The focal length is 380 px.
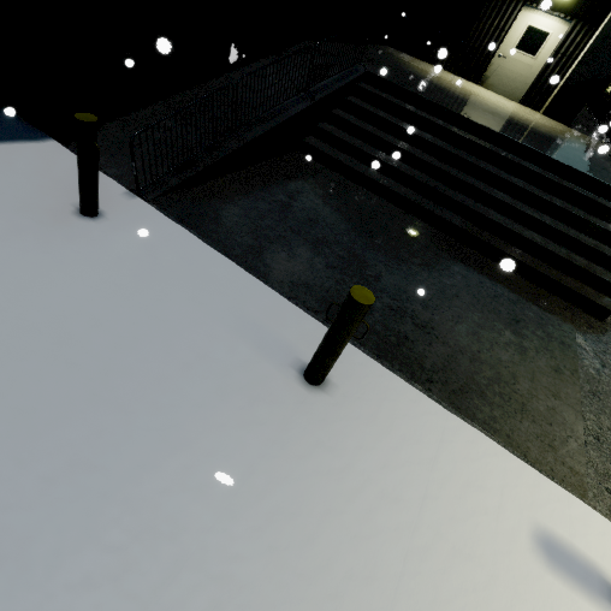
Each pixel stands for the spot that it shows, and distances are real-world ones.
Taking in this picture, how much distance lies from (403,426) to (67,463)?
9.23 ft

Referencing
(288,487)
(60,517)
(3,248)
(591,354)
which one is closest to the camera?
(60,517)

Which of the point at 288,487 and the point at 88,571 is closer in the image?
the point at 88,571

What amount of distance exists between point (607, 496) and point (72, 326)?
546 centimetres

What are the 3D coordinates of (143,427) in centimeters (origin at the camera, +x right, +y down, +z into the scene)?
(-125, 93, 296)

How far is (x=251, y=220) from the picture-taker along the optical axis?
5.54 metres

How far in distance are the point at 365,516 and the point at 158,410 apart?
5.93 feet

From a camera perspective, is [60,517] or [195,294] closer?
[60,517]

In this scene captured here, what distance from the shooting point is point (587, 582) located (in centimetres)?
338

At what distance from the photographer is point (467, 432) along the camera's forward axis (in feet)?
13.3

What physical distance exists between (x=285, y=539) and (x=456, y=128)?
875cm

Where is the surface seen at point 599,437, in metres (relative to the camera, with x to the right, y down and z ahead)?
(3.41, 1.51, 4.79)

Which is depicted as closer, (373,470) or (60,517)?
(60,517)

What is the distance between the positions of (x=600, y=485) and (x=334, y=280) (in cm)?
354

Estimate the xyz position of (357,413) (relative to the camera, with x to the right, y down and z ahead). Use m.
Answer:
(0.48, 1.00, 3.75)

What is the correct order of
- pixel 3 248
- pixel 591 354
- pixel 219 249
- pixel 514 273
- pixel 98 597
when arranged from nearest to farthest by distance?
1. pixel 98 597
2. pixel 3 248
3. pixel 219 249
4. pixel 591 354
5. pixel 514 273

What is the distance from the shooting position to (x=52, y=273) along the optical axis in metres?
3.63

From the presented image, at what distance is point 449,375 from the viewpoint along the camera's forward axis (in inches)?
183

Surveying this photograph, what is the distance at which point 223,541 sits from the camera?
266cm

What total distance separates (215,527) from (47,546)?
1.00 meters

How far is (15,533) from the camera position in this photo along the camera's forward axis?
7.54 feet

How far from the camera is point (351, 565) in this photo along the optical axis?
9.29 ft

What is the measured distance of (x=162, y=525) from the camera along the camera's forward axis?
2.59m
